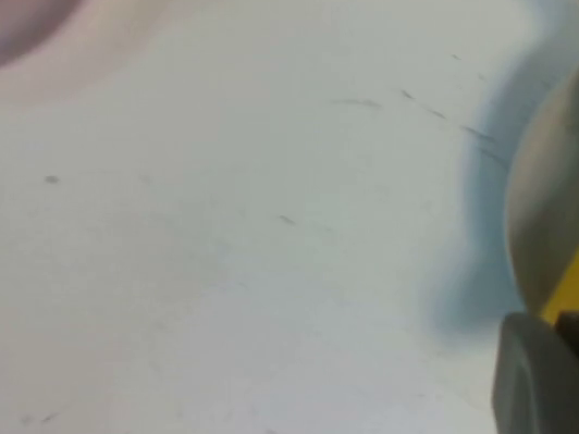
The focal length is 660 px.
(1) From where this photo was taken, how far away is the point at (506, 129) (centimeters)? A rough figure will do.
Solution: 33 centimeters
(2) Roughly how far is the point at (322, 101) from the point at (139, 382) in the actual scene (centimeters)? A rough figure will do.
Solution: 17 centimeters
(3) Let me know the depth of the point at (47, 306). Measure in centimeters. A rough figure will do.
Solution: 34 centimeters
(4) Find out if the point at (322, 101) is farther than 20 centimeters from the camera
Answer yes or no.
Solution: yes
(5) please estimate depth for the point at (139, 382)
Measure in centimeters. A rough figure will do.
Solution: 34 centimeters
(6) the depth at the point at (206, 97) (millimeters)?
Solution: 334 millimeters
